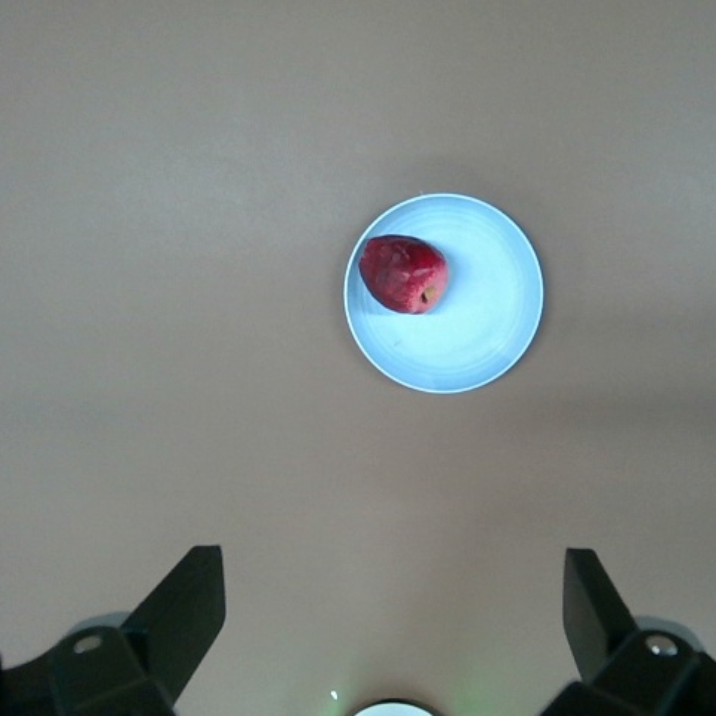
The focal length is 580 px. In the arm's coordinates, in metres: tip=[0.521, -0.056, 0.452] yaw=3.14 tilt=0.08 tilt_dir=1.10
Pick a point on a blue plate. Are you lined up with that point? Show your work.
Blue plate: at (452, 349)
Going straight down, the gripper lands at: (435, 354)
Gap right in the picture ~ 0.018 m
Gap up in the picture ~ 0.004 m
Picture right, in the arm's axes = (cos(yaw), sin(yaw)) = (cos(3.14), sin(3.14)) = (-1.000, 0.002)
Picture up, in the arm's axes = (-sin(yaw), cos(yaw)) = (-0.002, -1.000)
Move = gap right * picture right + gap up * picture up = 0.018 * (-1.000, 0.002) + 0.004 * (-0.002, -1.000) = (-0.018, -0.004) m
Goal = tip + move = (0.521, -0.056) + (-0.018, -0.004) = (0.503, -0.060) m
Length of the move = sqrt((-0.018)**2 + (-0.004)**2) = 0.018 m
Lined up (within 0.02 m)? 0.018 < 0.02, so yes
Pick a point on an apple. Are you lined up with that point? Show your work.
Apple: at (403, 269)
Going straight down, the gripper lands at: (435, 354)
Gap right in the picture ~ -0.025 m
Gap up in the picture ~ 0.088 m
Picture right, in the arm's axes = (cos(yaw), sin(yaw)) = (cos(3.14), sin(3.14)) = (-1.000, 0.002)
Picture up, in the arm's axes = (-sin(yaw), cos(yaw)) = (-0.002, -1.000)
Move = gap right * picture right + gap up * picture up = -0.025 * (-1.000, 0.002) + 0.088 * (-0.002, -1.000) = (0.025, -0.088) m
Goal = tip + move = (0.521, -0.056) + (0.025, -0.088) = (0.546, -0.144) m
Length of the move = sqrt(0.025**2 + (-0.088)**2) = 0.091 m
Lined up (within 0.02 m)? 0.091 >= 0.02, so no
